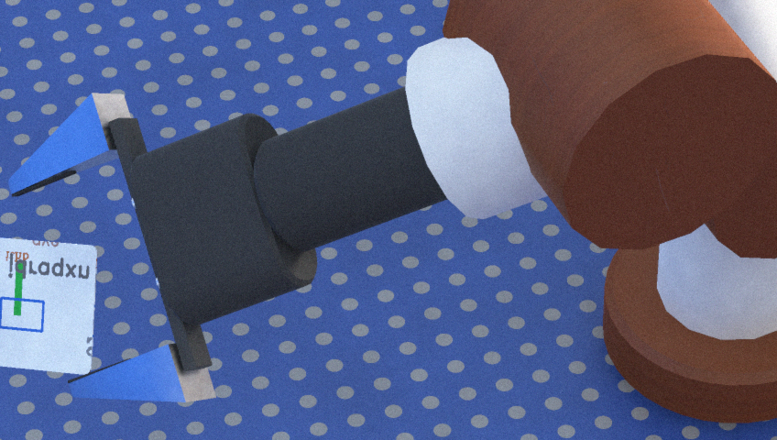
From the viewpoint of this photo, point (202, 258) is 1.21 metres away.
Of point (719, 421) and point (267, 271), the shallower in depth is point (267, 271).
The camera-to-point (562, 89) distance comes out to 1.11 metres.
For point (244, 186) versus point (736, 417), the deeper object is point (736, 417).
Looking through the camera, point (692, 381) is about 1.44 metres away.
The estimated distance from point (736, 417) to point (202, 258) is 0.35 metres.
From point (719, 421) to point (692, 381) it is 0.03 metres.
